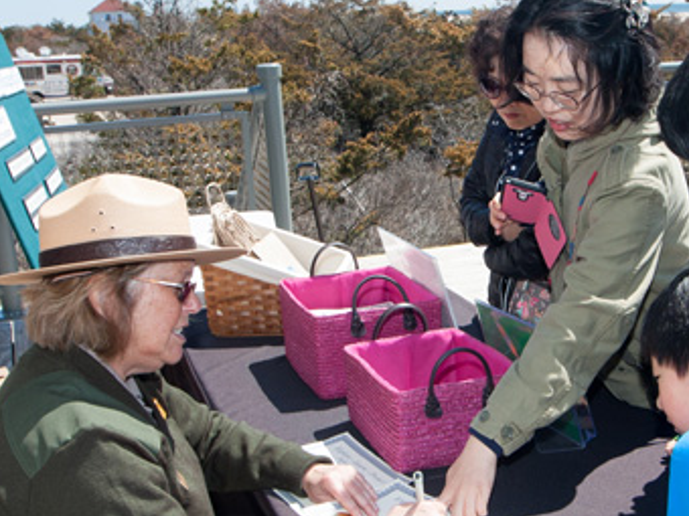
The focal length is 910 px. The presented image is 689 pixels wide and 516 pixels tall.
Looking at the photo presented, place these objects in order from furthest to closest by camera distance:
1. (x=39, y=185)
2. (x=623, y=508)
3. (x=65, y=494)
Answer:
(x=39, y=185) → (x=623, y=508) → (x=65, y=494)

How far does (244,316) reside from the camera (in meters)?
2.55

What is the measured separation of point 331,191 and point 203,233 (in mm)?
10264

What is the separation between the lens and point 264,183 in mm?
5334

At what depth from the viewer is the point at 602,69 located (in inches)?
64.8

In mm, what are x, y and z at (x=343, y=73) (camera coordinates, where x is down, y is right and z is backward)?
(-3489, 9, -17504)

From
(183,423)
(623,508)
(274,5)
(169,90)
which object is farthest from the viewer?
(274,5)

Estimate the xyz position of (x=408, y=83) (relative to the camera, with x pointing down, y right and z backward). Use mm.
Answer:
(-3467, 1288, -18216)

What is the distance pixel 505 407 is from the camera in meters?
1.48

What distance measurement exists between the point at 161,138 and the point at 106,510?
4.36 metres

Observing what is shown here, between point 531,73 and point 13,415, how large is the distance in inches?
41.2

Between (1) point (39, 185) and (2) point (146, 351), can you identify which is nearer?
(2) point (146, 351)

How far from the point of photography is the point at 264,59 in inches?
629

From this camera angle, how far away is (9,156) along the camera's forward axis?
3699 mm

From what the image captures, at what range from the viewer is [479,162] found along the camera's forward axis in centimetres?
298

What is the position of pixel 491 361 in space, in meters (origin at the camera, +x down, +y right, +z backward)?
(0.20, 0.29, -1.76)

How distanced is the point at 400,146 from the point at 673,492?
15.3 m

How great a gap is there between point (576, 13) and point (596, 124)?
0.21 m

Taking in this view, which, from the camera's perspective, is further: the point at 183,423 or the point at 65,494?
the point at 183,423

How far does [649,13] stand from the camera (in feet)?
5.49

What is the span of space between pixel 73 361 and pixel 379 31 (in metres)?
19.3

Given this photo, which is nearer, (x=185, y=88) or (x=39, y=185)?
(x=39, y=185)

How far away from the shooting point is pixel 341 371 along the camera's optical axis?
207 centimetres
